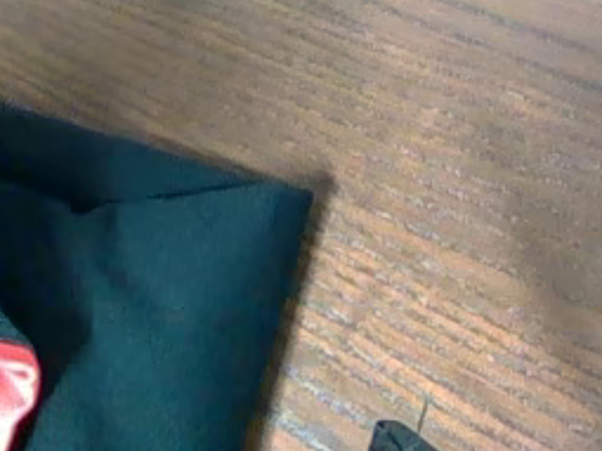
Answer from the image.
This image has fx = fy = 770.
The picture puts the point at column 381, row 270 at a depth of 0.262 m.
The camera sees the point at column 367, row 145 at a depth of 0.275 m.
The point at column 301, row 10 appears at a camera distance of 0.294 m.
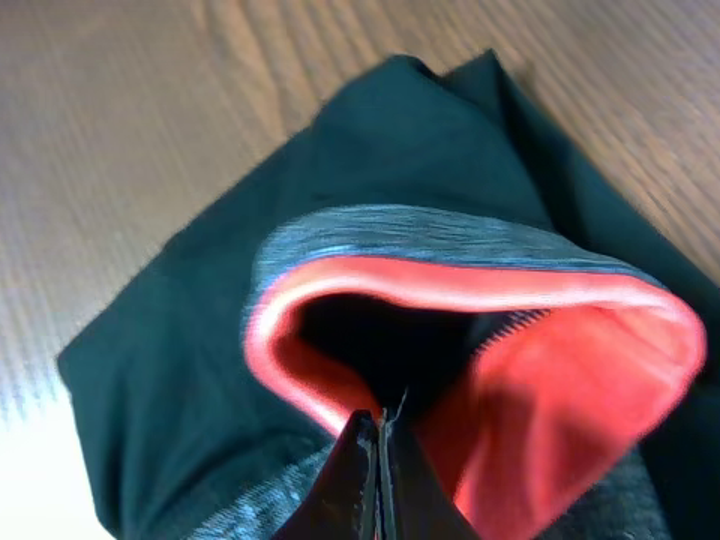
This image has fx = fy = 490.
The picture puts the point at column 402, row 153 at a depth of 0.154 m.
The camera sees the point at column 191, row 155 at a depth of 0.225 m.
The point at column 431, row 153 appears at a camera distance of 0.152 m.
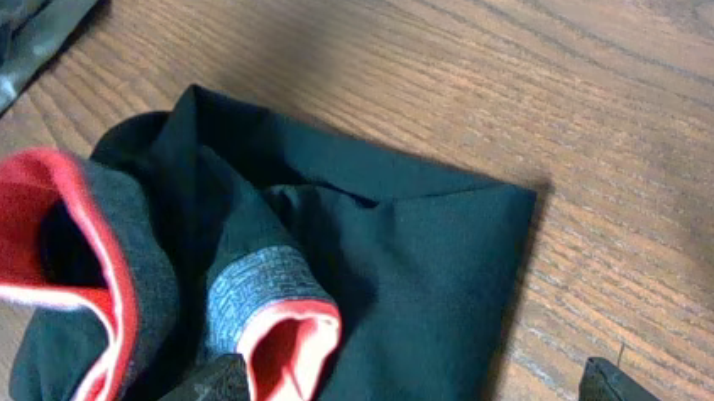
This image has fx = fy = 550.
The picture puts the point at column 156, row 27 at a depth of 0.418 m.
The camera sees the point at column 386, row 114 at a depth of 0.309 m.
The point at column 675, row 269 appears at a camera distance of 0.222 m.
